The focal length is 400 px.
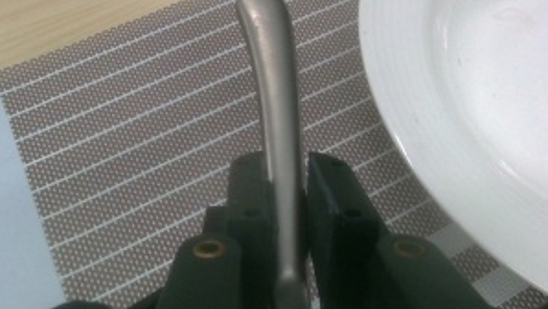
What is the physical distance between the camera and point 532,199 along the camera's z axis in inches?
6.03

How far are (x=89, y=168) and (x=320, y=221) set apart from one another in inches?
4.63

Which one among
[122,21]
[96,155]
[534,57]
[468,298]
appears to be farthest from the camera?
[122,21]

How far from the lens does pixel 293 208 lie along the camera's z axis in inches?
3.69

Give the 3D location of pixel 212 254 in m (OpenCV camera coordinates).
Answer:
(-0.011, 0.017, 0.068)

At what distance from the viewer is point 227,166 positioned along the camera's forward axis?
0.166 meters

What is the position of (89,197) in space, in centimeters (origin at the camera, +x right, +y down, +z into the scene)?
(-7.5, 1.8, 15.8)

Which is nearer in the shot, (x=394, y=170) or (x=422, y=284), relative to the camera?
(x=422, y=284)

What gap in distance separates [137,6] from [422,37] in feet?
0.479

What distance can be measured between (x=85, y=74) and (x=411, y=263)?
0.534ft

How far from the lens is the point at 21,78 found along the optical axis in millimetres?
173

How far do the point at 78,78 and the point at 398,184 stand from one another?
14.8cm

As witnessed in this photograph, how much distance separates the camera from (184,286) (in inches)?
2.38

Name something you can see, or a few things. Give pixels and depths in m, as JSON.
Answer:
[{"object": "grey metal utensil handle", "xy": [271, 80], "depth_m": 0.110}, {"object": "white plate", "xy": [519, 80], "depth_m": 0.182}, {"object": "striped placemat", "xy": [133, 142], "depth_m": 0.167}]

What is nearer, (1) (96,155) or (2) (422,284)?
(2) (422,284)

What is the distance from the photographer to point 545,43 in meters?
0.189

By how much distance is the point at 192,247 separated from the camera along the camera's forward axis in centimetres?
7.1

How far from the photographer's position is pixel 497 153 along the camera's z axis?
167 millimetres
